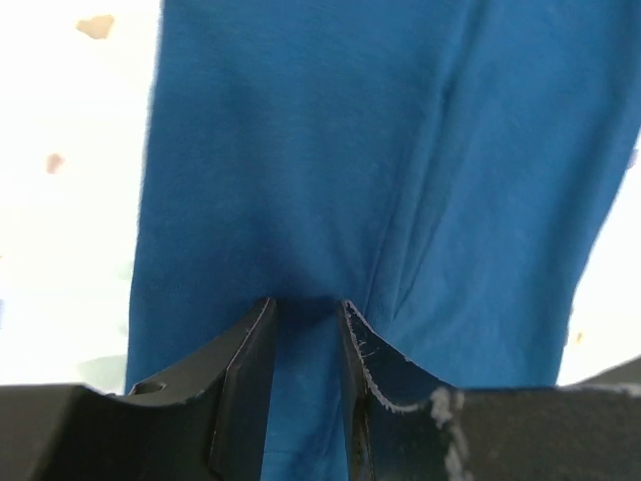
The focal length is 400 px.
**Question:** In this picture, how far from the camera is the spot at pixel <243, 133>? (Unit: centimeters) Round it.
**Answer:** Approximately 13 centimeters.

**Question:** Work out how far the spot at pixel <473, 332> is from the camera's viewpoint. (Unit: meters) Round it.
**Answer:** I'd estimate 0.19 meters.

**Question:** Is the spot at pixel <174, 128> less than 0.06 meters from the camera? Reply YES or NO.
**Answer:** NO

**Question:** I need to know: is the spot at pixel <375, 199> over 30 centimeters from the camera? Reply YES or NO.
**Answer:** NO

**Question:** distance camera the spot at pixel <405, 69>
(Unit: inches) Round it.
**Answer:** Estimated at 5 inches.

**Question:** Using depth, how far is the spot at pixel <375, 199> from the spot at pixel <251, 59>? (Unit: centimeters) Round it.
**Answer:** Close to 7 centimeters.

